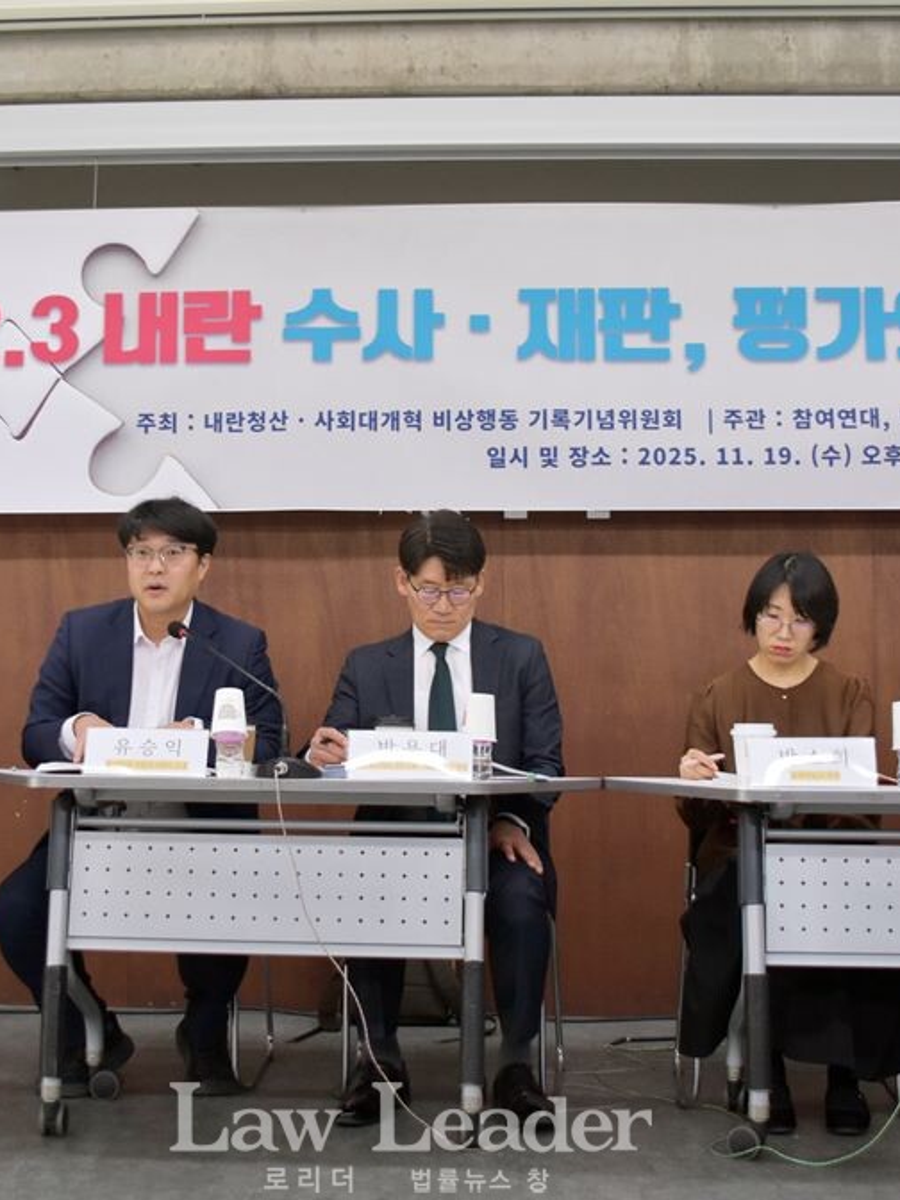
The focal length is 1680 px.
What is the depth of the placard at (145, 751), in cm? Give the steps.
Endpoints: (84, 749), (209, 752)
Physical span ≈ 25.5 cm
Apparent span = √((209 − 84)² + (752 − 749)²) = 125 px
Depth = focal length × physical span ÷ apparent span = 1680 × 25.5 ÷ 125 = 342.7 cm
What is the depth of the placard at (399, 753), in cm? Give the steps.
Endpoints: (347, 752), (473, 754)
Physical span ≈ 25.1 cm
Apparent span = √((473 − 347)² + (754 − 752)²) = 126 px
Depth = focal length × physical span ÷ apparent span = 1680 × 25.1 ÷ 126 = 334.7 cm
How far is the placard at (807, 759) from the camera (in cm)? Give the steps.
Endpoints: (736, 763), (876, 763)
Physical span ≈ 26.7 cm
Apparent span = 876 − 736 = 140 px
Depth = focal length × physical span ÷ apparent span = 1680 × 26.7 ÷ 140 = 320.4 cm
